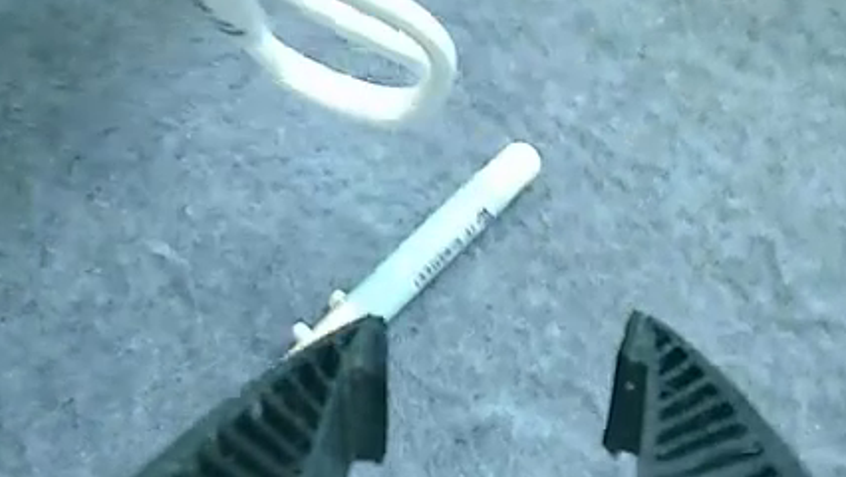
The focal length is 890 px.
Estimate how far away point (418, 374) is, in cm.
22.1
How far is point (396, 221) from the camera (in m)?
0.242
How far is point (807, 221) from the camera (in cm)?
22.3
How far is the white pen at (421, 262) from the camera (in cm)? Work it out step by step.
Real span ≈ 1.2 cm
Edges: (403, 240), (433, 277)
Apparent span = sqrt((433 - 403)^2 + (277 - 240)^2) = 48 px
Distance = focal length * real span / apparent span = 890 * 1.2 / 48 = 22.2 cm
